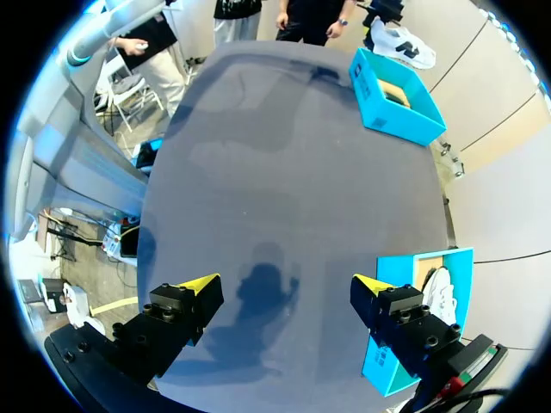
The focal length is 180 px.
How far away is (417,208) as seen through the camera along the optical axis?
1.531ft

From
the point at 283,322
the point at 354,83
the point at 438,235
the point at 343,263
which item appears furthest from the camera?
the point at 354,83

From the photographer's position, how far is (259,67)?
1.790 ft

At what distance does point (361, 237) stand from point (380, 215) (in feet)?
0.283

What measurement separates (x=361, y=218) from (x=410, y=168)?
0.932ft

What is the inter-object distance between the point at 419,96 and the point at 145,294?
120.1 centimetres

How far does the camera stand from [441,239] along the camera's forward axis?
1.490ft

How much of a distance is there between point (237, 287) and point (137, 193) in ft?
2.299

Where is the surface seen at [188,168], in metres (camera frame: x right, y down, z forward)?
(-0.266, -0.117, 0.428)

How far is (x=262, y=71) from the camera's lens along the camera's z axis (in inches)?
21.20

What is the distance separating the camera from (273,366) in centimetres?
33.3

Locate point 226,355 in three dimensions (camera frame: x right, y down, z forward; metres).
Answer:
(-0.153, 0.363, 0.329)

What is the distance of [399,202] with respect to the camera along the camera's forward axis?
0.463m

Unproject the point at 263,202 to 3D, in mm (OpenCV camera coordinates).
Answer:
(-56, -21, 426)

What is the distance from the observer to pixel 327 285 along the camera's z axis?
0.396 meters

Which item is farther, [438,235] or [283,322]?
[438,235]

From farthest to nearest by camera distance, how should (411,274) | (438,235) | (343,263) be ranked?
(438,235)
(343,263)
(411,274)

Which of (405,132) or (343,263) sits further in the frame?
(405,132)

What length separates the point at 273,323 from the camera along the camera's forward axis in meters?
0.364

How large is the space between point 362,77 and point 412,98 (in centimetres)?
30.2

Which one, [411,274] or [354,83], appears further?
[354,83]

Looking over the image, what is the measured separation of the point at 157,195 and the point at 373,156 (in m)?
0.635

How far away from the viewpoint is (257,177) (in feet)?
1.439
